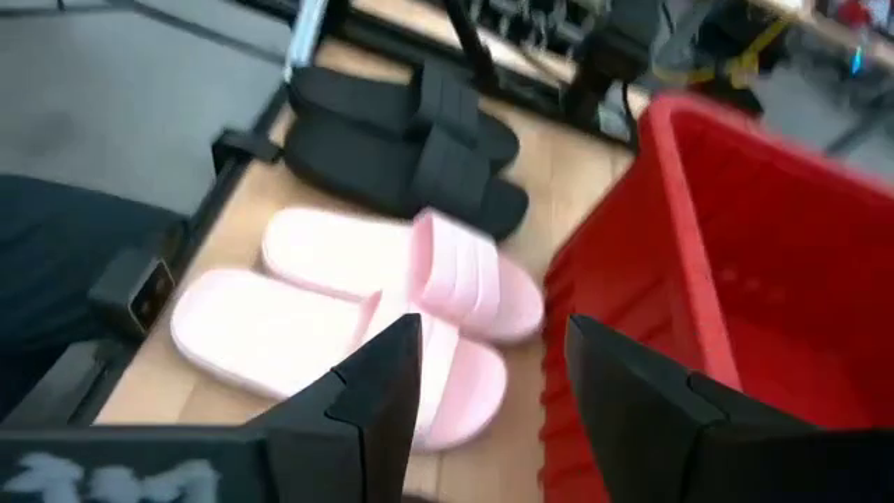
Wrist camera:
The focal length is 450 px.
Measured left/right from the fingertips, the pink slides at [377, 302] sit 2.7 inches to the left.
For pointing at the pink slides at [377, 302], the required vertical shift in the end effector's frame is down.
